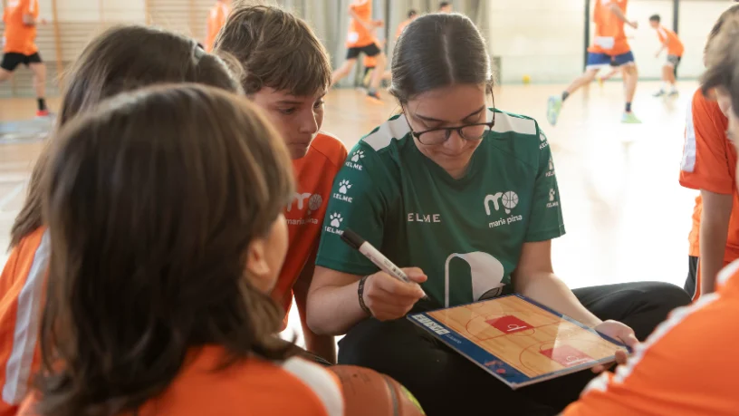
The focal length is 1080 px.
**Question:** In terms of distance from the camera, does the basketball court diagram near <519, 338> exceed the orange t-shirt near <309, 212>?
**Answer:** No.

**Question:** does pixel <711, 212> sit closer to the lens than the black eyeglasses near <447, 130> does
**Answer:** No.

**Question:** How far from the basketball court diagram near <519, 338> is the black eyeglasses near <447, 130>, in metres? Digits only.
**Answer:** 0.353

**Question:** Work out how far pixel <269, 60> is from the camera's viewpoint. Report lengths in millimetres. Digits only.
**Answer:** 1744

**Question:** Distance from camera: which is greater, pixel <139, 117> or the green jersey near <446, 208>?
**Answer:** green jersey near <446, 208>

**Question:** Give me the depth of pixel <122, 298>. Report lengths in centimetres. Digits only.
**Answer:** 113.1

